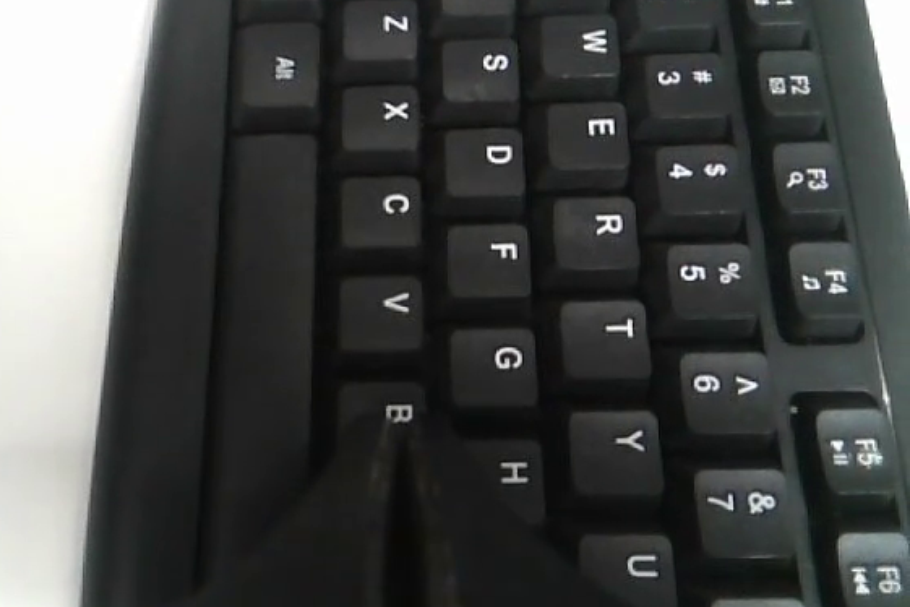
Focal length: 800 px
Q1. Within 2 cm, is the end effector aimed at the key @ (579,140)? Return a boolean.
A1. False

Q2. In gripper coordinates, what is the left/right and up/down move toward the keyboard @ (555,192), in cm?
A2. 3 cm to the right / 4 cm up

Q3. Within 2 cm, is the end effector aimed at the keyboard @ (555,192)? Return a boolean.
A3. False

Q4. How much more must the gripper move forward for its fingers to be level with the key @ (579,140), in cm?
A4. 4 cm

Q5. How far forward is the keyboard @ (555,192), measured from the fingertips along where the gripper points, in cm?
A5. 4 cm

